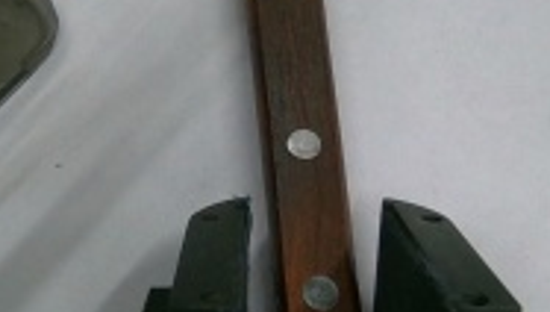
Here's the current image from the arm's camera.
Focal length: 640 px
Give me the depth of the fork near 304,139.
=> 11.4 cm
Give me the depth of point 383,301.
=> 9.9 cm
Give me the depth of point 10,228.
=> 11.5 cm
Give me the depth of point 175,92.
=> 12.9 cm
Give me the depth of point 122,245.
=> 11.4 cm
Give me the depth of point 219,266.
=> 7.9 cm
